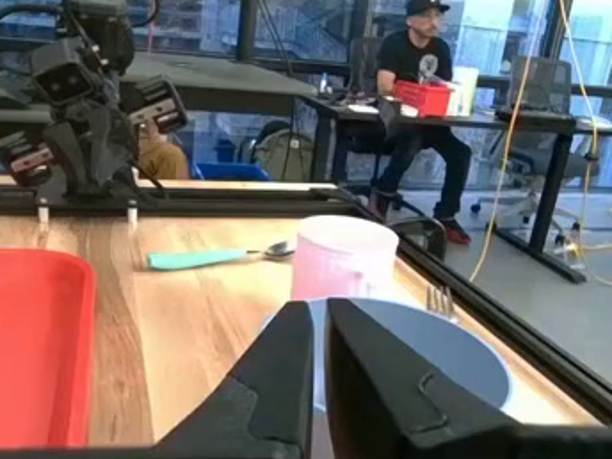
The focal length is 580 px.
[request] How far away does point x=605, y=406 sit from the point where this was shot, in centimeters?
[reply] 43.6 centimeters
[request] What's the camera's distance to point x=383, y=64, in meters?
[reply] 2.925 meters
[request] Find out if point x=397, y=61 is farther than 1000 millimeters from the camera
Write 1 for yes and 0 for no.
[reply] 1
